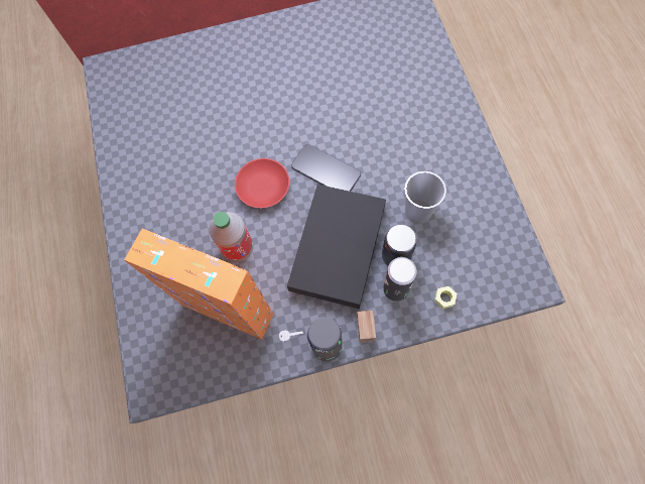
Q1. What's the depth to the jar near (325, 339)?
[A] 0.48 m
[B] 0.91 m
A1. B

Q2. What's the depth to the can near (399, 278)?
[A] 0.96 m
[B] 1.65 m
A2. A

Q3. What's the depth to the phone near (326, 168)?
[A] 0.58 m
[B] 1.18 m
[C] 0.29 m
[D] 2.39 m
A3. B

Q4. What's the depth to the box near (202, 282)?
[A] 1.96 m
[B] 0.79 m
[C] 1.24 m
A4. B

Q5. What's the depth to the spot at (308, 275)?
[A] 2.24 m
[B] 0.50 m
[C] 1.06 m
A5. C

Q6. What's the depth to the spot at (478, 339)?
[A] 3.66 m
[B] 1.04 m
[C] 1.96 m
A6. C

